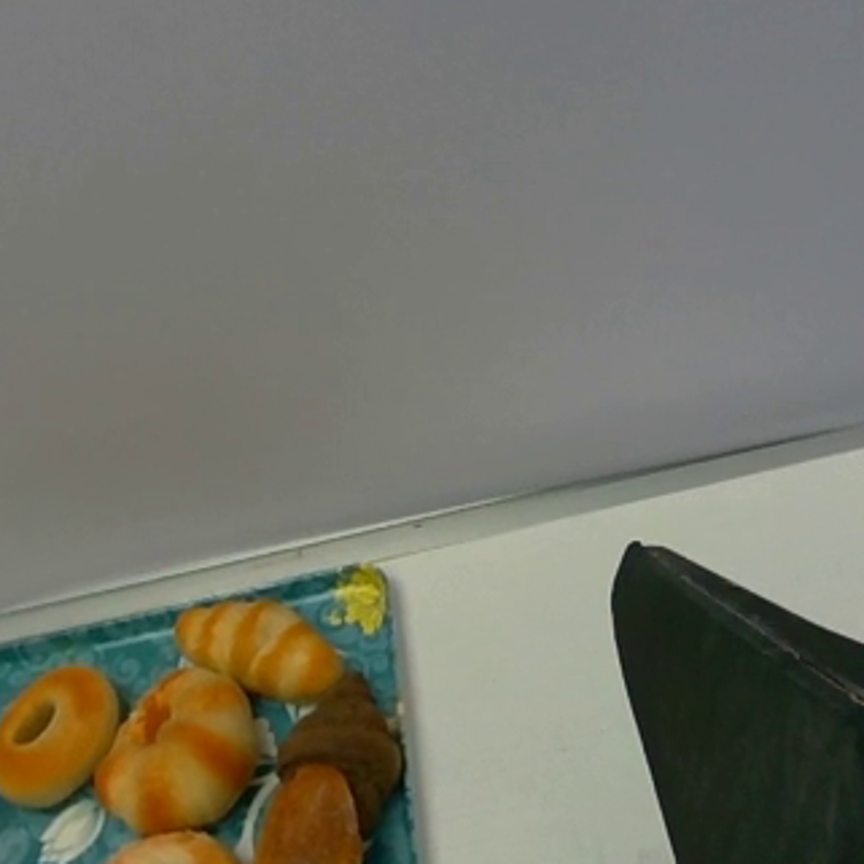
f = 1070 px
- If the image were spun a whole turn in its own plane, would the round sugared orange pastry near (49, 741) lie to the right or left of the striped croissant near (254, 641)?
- Left
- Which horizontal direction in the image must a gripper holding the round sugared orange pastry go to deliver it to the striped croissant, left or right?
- Right
